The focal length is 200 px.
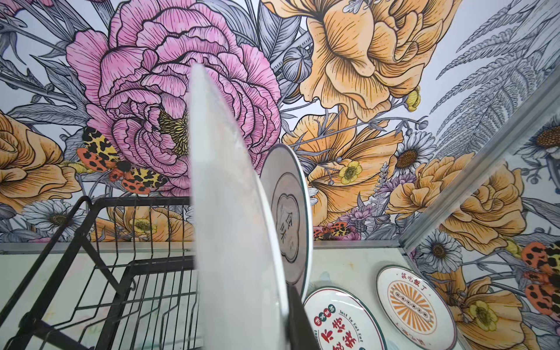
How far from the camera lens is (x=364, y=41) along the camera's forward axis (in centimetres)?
32.1

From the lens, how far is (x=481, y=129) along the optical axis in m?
0.461

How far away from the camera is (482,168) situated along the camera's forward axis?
0.504 meters

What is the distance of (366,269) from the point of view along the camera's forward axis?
1.915ft

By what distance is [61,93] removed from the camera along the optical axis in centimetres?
30.6

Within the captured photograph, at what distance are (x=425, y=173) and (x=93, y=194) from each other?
81.1 centimetres

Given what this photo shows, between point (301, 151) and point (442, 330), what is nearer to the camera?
point (301, 151)

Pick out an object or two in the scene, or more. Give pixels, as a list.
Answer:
- held plate (230, 242)

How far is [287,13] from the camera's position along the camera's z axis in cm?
28.7

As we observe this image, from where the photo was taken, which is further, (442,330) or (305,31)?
(442,330)

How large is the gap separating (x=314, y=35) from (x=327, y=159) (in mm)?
229

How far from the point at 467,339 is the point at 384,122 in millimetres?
605

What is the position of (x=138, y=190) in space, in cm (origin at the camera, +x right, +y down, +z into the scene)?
(-30.2, 1.1, 43.4)

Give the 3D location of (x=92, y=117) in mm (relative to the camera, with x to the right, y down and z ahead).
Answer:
(-310, -108, 333)

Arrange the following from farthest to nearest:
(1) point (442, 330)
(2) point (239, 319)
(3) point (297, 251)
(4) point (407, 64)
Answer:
(1) point (442, 330) → (4) point (407, 64) → (3) point (297, 251) → (2) point (239, 319)

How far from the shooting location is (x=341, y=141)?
1.413ft

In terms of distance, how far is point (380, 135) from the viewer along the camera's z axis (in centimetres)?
43.4

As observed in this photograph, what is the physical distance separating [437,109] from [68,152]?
2.413ft
